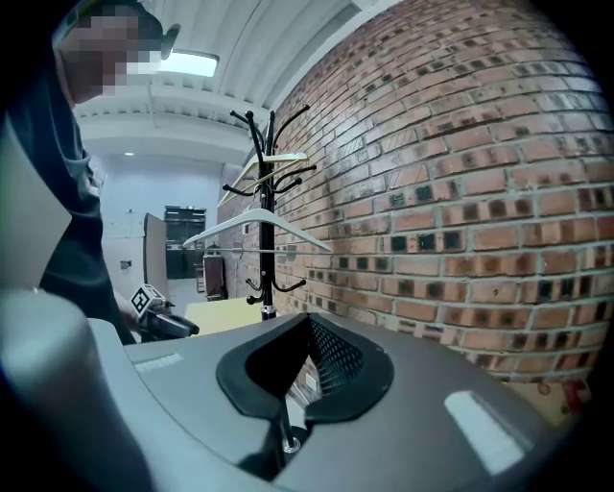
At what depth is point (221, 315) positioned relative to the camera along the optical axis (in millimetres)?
840

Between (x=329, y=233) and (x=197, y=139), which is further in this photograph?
(x=197, y=139)

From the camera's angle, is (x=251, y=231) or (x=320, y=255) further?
(x=251, y=231)

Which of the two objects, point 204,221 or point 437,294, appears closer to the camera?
point 437,294

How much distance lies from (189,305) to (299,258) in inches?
41.85

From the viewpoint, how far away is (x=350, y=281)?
0.496 meters

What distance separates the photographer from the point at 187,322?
0.965 feet

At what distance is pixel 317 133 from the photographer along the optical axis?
637 millimetres

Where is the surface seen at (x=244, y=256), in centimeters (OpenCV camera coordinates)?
(-80.6, 16.3, 169.0)

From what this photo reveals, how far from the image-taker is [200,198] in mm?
4327

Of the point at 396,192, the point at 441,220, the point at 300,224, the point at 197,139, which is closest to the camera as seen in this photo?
the point at 441,220

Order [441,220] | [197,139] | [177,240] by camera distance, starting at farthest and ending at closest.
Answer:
[177,240] > [197,139] > [441,220]

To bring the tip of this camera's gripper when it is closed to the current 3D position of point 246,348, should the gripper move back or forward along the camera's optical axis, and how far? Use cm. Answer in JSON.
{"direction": "back", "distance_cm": 5.4}

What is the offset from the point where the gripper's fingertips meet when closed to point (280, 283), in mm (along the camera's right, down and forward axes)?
(-183, 215, 810)

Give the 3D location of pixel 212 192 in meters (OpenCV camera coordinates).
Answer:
(-3.546, -1.833, 4.564)

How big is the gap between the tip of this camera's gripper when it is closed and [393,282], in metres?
0.372

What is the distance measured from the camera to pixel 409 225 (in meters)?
0.344

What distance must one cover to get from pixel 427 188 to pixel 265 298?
565 millimetres

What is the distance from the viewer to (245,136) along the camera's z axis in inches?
66.16

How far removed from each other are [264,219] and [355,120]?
51.9 cm

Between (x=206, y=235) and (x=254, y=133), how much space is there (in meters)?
0.320

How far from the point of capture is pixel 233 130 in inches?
61.89

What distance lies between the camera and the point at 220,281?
125.01 inches

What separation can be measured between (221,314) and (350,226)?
39.92 inches

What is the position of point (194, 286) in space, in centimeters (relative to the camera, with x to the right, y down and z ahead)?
(-368.4, 140.4, 381.1)

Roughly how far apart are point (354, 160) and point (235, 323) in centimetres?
103.2

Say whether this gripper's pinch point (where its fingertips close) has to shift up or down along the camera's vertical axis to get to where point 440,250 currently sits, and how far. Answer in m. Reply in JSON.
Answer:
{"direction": "up", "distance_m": 0.035}
